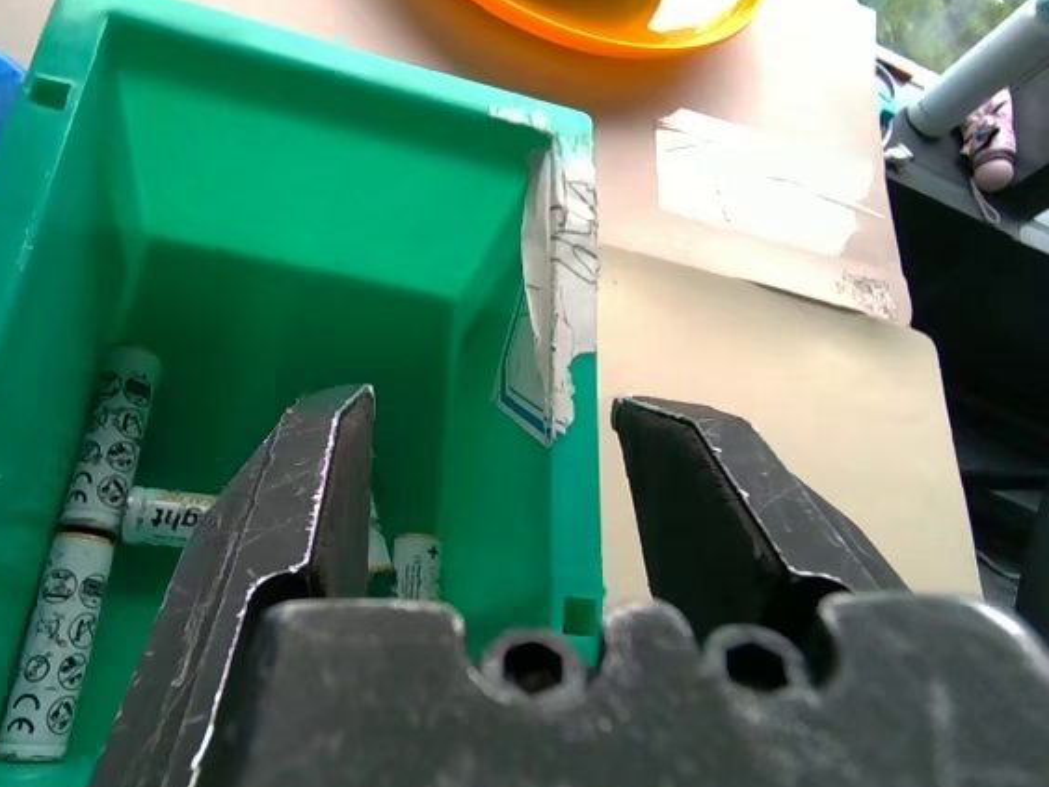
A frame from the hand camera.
Question: For a two-finger grasp, how wide is the batteries seen at 84,577?
Answer: 1.3cm.

Question: How far is the batteries seen at 84,577 from where the picture was taken?
Answer: 15.7cm.

